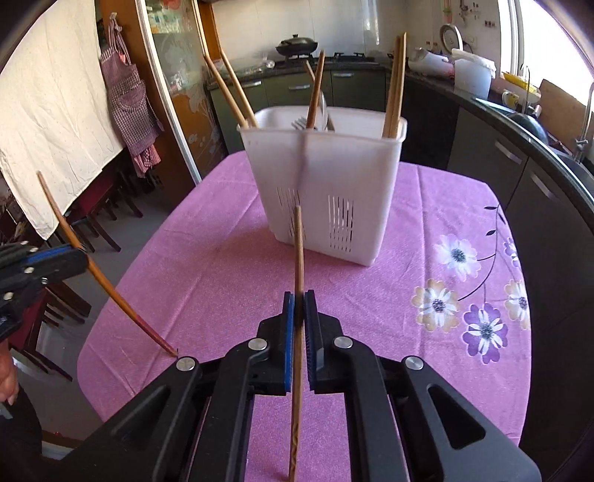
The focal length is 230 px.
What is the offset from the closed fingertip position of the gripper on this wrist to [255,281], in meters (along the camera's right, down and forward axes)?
(-0.047, 0.007, 0.134)

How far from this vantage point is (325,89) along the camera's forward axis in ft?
4.377

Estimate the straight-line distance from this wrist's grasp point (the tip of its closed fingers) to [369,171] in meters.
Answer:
0.109

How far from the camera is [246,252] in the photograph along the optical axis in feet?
0.966

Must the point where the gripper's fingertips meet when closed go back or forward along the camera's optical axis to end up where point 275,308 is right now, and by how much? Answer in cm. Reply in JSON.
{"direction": "forward", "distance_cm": 10.8}

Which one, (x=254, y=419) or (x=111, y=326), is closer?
(x=254, y=419)

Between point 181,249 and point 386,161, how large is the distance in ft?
0.976

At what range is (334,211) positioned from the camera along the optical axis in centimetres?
20.8

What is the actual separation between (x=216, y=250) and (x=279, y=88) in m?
1.505

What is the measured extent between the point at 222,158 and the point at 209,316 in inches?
66.18

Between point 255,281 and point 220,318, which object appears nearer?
point 220,318

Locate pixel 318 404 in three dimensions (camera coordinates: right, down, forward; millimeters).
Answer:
(21, 142, 167)

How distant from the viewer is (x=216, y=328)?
0.228 metres

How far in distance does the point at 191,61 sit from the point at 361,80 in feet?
3.897

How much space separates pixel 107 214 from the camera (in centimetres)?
185.0

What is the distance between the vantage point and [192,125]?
3.863 feet

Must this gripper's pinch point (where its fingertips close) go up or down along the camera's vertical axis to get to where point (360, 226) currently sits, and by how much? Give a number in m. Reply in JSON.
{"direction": "up", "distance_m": 0.054}

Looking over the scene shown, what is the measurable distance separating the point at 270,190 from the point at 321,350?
0.177m

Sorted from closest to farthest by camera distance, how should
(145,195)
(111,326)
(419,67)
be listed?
(111,326) < (419,67) < (145,195)

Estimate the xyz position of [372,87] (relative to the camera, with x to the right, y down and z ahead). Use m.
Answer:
(0.552, -1.130, 1.288)

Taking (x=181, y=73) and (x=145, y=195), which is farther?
(x=145, y=195)

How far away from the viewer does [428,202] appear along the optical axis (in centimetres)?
31.2

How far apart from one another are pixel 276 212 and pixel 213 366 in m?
0.195

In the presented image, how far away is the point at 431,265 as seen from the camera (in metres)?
0.241

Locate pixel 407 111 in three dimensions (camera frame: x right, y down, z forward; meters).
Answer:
(0.674, -0.804, 1.087)

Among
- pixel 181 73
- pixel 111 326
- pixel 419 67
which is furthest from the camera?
pixel 181 73

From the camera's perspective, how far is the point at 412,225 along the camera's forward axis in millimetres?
287
